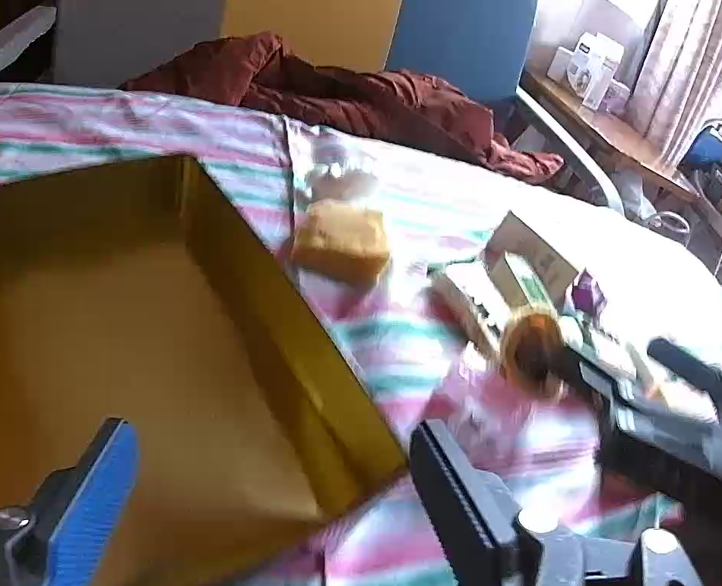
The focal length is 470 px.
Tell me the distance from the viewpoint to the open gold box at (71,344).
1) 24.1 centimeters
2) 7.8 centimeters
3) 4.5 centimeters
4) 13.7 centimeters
1)
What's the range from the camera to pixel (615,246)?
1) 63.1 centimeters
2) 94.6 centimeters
1)
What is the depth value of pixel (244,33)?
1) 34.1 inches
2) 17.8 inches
1)
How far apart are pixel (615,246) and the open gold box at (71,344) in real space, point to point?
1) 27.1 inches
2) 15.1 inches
1)
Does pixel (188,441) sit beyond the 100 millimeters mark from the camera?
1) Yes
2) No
1)
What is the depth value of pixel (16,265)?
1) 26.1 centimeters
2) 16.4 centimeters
1)
